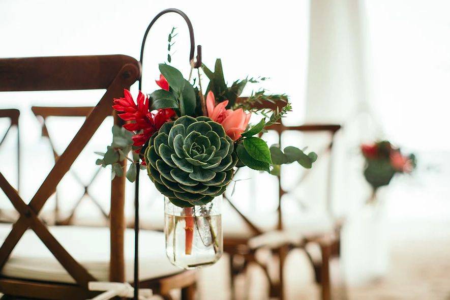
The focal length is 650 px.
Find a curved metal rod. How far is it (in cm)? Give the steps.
Location: (190, 38)
Edges: (141, 53), (192, 29)
Apparent size = √((192 − 141)² + (53 − 29)²) = 56 px
Real size ≈ 9.2 cm
Distance from the camera = focal length × real size ÷ apparent size = 650 × 9.2 ÷ 56 = 106.8 cm
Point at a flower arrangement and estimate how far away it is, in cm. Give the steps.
Location: (196, 135)
Edges: (98, 153), (313, 152)
Apparent size = √((313 − 98)² + (153 − 152)²) = 215 px
Real size ≈ 33.0 cm
Distance from the camera = focal length × real size ÷ apparent size = 650 × 33.0 ÷ 215 = 99.8 cm
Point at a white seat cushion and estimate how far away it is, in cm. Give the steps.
Location: (271, 222)
Edges: (223, 223), (333, 223)
Apparent size = 333 − 223 = 110 px
Real size ≈ 34.1 cm
Distance from the camera = focal length × real size ÷ apparent size = 650 × 34.1 ÷ 110 = 201.5 cm
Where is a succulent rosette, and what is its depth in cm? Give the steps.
Location: (190, 160)
Edges: (168, 198), (214, 121)
Apparent size = √((214 − 168)² + (198 − 121)²) = 90 px
Real size ≈ 13.3 cm
Distance from the camera = focal length × real size ÷ apparent size = 650 × 13.3 ÷ 90 = 96.1 cm
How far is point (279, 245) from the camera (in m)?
1.944
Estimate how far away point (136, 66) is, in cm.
110.9
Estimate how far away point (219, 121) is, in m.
1.012
